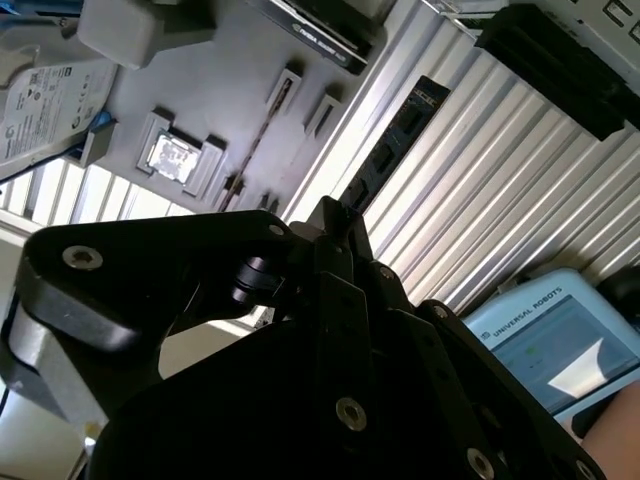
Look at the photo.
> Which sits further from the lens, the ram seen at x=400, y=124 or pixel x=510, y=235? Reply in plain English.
Depth comparison of pixel x=510, y=235 and the ram seen at x=400, y=124: the farther is pixel x=510, y=235.
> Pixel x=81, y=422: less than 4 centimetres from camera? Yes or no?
no
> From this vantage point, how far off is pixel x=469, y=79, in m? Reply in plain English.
The distance from the camera to pixel x=469, y=79 is 0.320 metres.
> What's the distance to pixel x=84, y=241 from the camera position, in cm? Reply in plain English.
Seen from the camera, pixel x=84, y=241 lies at a depth of 7.6 centimetres.
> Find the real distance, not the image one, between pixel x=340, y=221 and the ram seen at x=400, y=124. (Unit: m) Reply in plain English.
The 3D distance between pixel x=340, y=221 and the ram seen at x=400, y=124 comes to 0.041 metres.
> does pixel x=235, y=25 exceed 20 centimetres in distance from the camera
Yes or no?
yes
